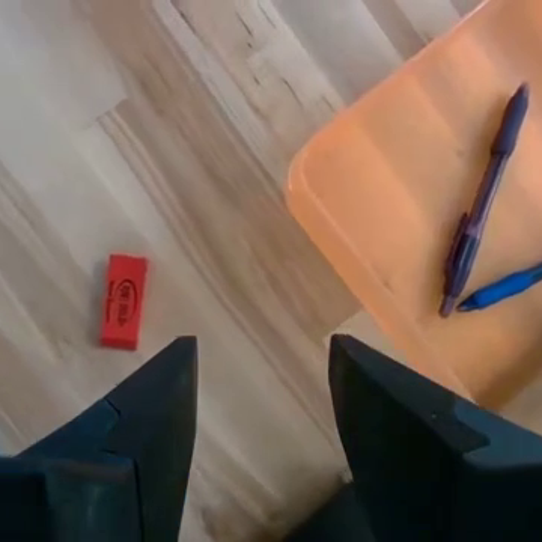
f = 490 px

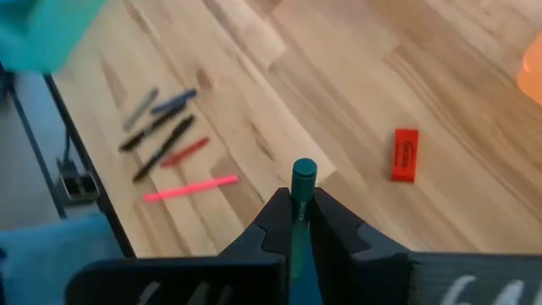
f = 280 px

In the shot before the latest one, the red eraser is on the left.
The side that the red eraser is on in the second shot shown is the right.
